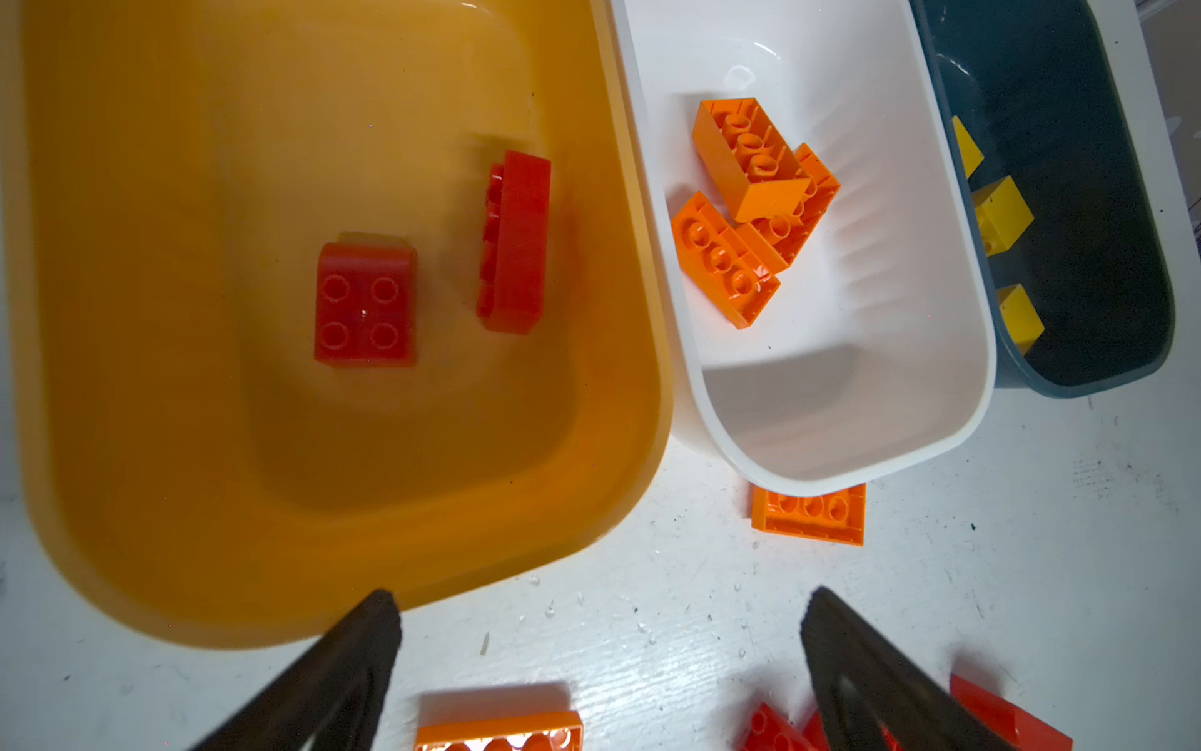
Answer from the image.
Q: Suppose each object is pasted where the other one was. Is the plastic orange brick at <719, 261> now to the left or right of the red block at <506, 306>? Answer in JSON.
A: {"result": "left"}
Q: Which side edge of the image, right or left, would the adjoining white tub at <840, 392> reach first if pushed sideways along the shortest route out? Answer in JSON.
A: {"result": "right"}
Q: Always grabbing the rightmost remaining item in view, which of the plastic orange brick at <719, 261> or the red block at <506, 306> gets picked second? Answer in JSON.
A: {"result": "the red block"}
